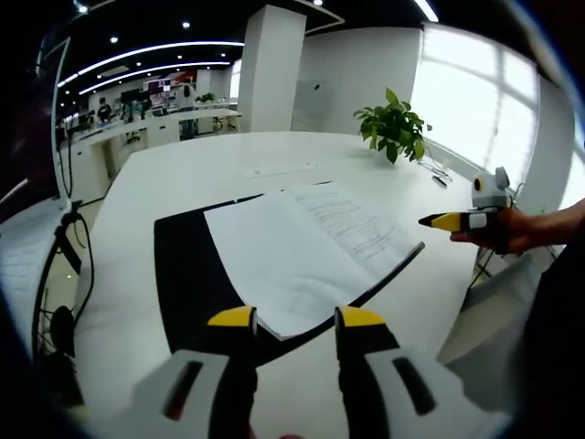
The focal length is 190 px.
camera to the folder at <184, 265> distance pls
0.253 meters
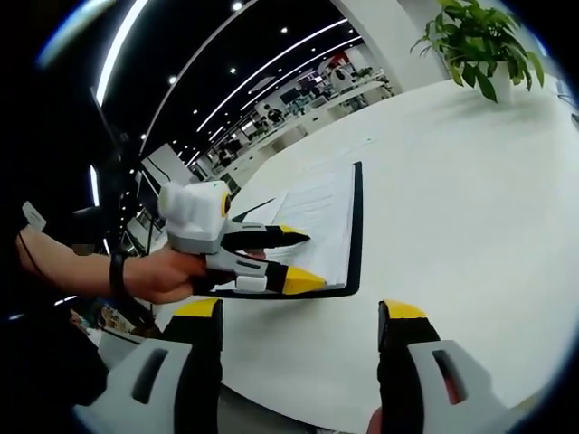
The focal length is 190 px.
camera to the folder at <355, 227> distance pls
0.265 meters
